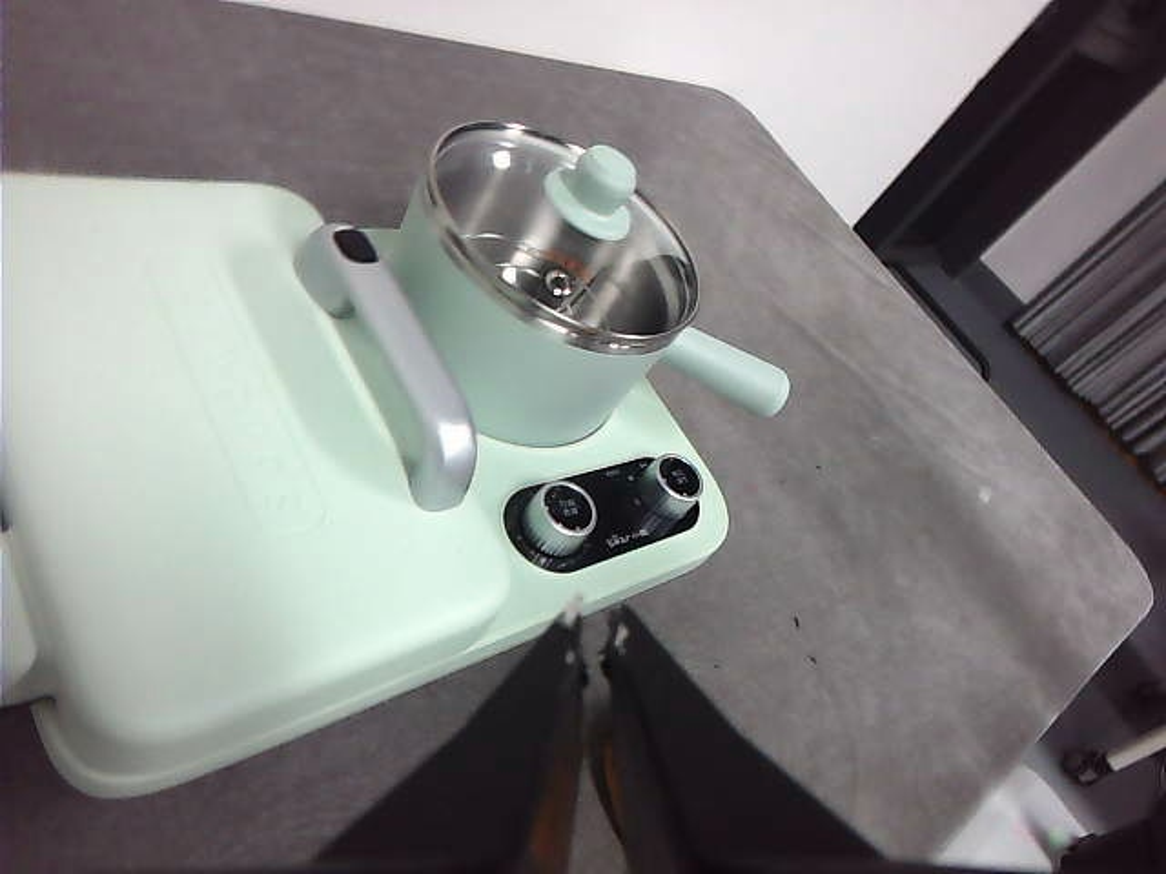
Does the width of the lid knob at <589, 192> exceed 0.08 m? Return JSON.
=> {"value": false}
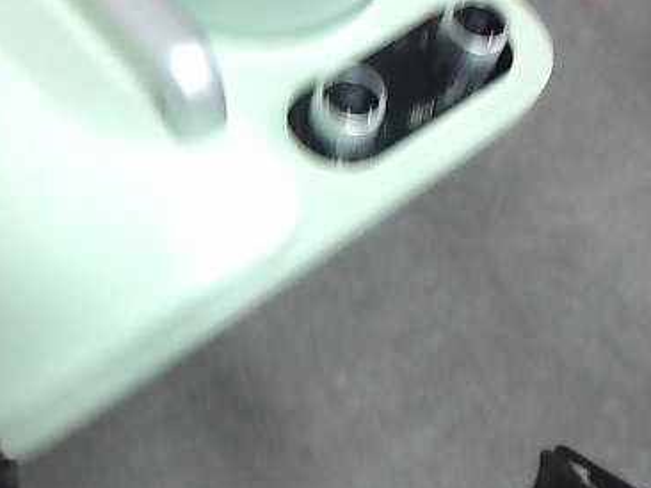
Does the width of the knob at <351, 98> exceed 0.024 m? Return JSON.
=> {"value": true}
